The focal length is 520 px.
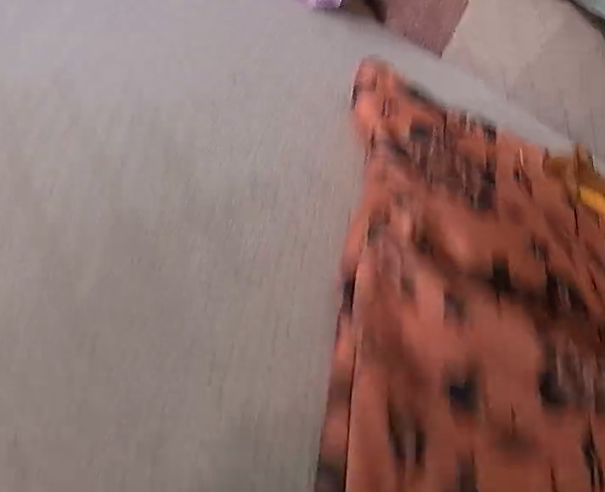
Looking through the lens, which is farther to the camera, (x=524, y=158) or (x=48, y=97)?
(x=524, y=158)

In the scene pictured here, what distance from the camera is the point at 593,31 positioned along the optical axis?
519mm

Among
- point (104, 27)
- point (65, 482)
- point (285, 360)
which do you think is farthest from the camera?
point (104, 27)

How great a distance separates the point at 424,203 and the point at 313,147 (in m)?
0.072

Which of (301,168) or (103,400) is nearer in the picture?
(103,400)

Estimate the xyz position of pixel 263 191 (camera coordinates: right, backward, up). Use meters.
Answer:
(-0.018, -0.244, 0.026)

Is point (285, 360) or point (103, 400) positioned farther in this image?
point (285, 360)

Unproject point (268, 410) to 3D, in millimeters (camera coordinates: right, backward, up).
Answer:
(-11, -163, -53)

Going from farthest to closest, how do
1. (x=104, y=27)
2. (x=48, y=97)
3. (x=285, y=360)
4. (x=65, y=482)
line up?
(x=104, y=27) > (x=48, y=97) > (x=285, y=360) > (x=65, y=482)

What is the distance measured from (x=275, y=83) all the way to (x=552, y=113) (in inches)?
16.30

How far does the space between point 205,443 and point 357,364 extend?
0.058 meters

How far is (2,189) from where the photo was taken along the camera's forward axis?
18.8 cm

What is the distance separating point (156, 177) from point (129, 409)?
0.113m

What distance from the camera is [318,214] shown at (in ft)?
0.811

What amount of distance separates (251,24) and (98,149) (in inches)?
8.49

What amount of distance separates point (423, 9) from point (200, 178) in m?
0.451

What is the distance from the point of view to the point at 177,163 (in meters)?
0.236

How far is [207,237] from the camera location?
0.209 metres

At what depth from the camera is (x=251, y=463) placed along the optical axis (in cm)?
14.7

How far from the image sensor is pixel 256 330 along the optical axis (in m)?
0.185

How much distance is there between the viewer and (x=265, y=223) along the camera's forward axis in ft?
0.751

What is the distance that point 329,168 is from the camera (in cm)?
28.0

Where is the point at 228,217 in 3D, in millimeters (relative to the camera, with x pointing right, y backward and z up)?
(-31, -223, 12)
